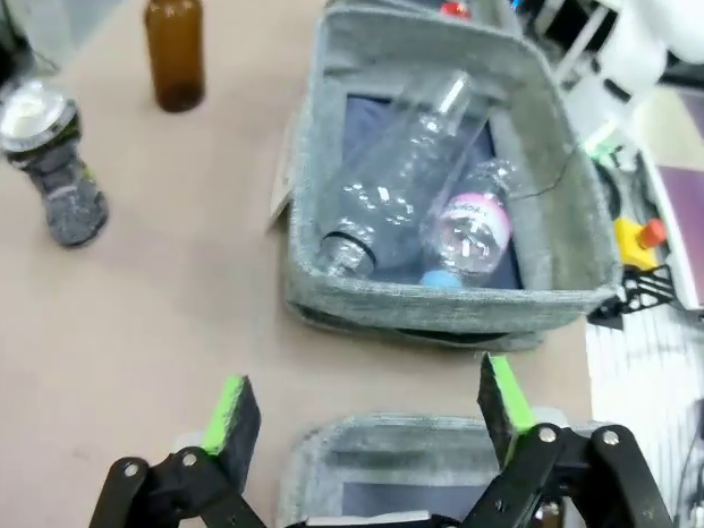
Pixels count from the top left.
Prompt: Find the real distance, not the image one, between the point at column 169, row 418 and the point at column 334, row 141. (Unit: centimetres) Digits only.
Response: 26.9

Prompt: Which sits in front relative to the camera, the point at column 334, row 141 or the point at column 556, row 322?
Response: point at column 556, row 322

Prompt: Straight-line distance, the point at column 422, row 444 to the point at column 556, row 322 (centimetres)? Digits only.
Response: 12.4

